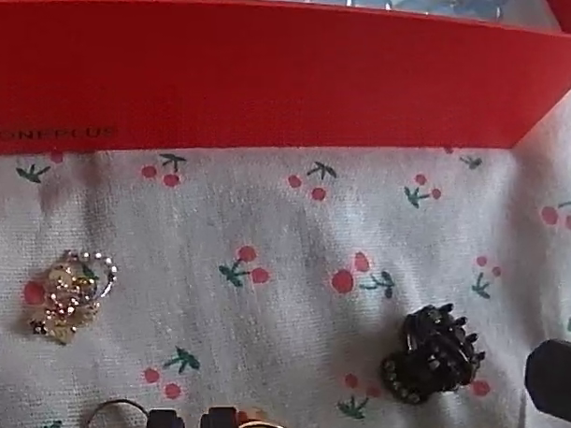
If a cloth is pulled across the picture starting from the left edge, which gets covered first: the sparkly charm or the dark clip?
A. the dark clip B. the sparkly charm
B
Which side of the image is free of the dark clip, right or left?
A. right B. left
B
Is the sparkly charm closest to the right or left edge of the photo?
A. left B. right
A
